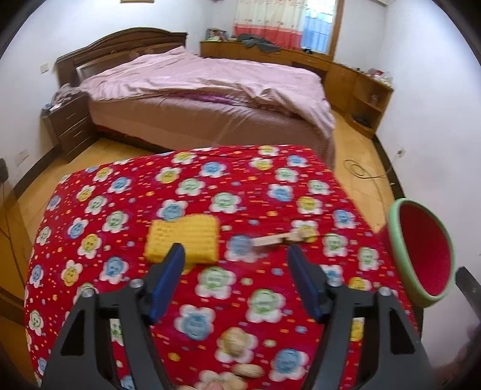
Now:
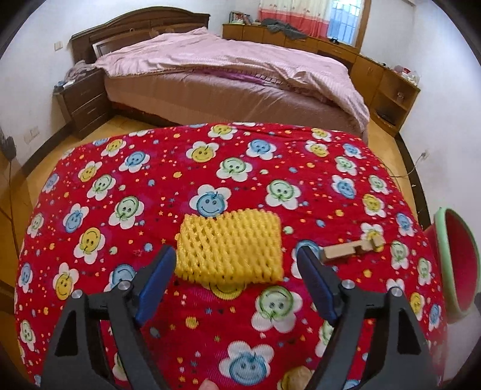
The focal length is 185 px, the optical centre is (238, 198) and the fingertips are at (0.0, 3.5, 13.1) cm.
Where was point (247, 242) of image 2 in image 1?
[192, 235]
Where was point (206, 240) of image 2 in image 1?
[167, 235]
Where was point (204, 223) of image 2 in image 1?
[166, 225]
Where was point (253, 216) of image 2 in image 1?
[198, 218]
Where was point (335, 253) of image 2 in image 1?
[262, 242]
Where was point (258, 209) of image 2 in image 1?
[204, 214]
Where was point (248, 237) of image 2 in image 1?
[193, 232]
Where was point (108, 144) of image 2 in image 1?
[98, 171]
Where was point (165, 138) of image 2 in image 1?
[141, 166]
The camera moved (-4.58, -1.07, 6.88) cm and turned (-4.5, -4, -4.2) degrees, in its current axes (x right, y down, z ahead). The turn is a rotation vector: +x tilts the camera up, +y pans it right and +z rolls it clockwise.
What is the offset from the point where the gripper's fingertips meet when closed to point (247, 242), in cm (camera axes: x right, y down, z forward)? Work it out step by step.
In image 1: (192, 235)
Lens distortion: small
Without the rotation = (192, 235) rotated by (4.5, 4, 4.2) degrees = (204, 217)
Shift in x = 204 - 247 = -43 px
Pixels from centre = 204 - 238 = -34 px
Depth = (focal length * move right - pixels from centre * move ahead) / shift = (185 * (-4.58) - (-34) * 6.88) / (-43) = (-847.3 - (-233.92)) / (-43) = -613.38 / (-43) = 14.3 cm
Right of the camera = (x - centre x) * depth / focal length = (247 - 238) * 14.3 / 185 = 0.7 cm
Down from the camera = (y - centre y) * depth / focal length = (242 - 198) * 14.3 / 185 = 3.4 cm
From the fingertips = (right, down, depth) - fingertips = (0.7, 3.4, 14.3) - (0.0, 3.5, 13.1) = (0.7, -0.1, 1.2) cm
Between the fingers? maybe
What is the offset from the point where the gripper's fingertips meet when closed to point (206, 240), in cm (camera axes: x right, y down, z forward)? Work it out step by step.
In image 1: (167, 235)
Lens distortion: too large to triangulate
Depth ~ 13.6 cm
Right of the camera = (x - centre x) * depth / focal length = (206 - 238) * 13.6 / 185 = -2.4 cm
Down from the camera = (y - centre y) * depth / focal length = (240 - 198) * 13.6 / 185 = 3.1 cm
From the fingertips = (right, down, depth) - fingertips = (-2.4, 3.1, 13.6) - (0.0, 3.5, 13.1) = (-2.4, -0.4, 0.5) cm
Between the fingers? maybe
